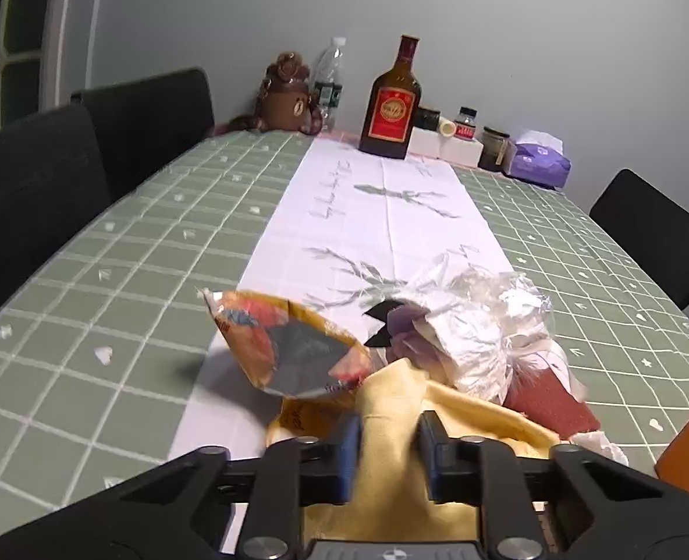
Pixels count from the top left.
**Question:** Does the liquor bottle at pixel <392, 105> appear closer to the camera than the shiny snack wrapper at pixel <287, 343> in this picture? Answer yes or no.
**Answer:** no

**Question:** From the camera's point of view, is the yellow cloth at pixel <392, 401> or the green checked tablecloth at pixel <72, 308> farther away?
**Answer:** The green checked tablecloth lies farther out.

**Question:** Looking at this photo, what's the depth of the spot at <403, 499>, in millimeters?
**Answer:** About 124 mm.

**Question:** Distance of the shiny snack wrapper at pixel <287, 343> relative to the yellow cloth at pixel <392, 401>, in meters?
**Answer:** Somewhere around 0.102 m.

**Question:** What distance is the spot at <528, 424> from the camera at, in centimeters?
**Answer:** Its depth is about 16.0 cm.

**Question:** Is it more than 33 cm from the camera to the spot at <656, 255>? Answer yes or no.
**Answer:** yes

